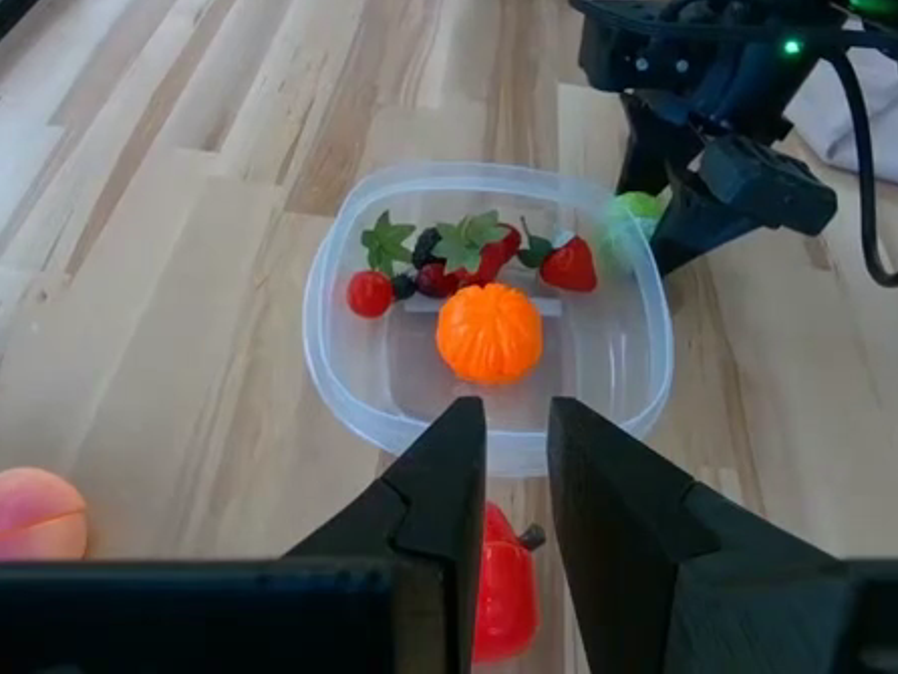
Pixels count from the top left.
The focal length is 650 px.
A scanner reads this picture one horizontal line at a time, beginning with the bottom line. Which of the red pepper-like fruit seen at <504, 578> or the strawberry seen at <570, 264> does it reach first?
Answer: the red pepper-like fruit
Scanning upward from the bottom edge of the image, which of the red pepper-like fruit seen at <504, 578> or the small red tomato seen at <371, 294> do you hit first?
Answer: the red pepper-like fruit
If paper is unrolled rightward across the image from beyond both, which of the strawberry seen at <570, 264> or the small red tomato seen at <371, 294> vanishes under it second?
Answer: the strawberry
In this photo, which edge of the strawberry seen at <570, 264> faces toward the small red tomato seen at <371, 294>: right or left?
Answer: left
